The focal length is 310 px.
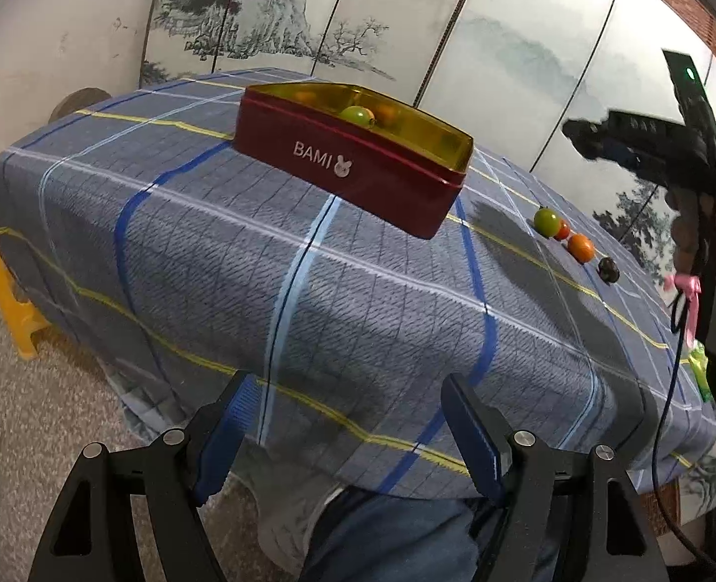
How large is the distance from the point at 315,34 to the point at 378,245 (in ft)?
4.31

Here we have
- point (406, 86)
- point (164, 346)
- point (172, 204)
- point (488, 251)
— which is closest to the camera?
point (172, 204)

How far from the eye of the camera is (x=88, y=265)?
0.15 m

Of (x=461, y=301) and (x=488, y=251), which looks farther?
(x=488, y=251)

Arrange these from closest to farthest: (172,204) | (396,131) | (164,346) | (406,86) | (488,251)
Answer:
(172,204) < (164,346) < (488,251) < (396,131) < (406,86)

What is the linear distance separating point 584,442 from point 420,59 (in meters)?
1.14

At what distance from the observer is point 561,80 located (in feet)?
2.35

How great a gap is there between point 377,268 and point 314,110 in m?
0.11

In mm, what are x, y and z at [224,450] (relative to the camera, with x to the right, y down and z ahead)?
(-39, 47, 75)

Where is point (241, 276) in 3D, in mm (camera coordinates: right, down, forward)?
(-55, -7, 137)

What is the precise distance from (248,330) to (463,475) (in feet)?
0.57

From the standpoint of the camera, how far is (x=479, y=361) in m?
0.15

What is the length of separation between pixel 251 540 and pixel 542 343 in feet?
2.19

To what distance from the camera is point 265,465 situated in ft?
1.49

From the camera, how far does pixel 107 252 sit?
0.452ft

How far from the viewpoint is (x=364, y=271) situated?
15.7 cm

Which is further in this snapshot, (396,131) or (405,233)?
(396,131)

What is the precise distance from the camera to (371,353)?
0.484 ft

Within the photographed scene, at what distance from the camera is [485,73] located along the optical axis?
31.09 inches

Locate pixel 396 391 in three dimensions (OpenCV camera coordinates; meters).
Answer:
(0.021, 0.054, 0.158)

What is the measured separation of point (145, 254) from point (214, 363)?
0.266ft

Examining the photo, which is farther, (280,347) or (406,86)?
(406,86)

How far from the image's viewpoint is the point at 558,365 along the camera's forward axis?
0.16 m
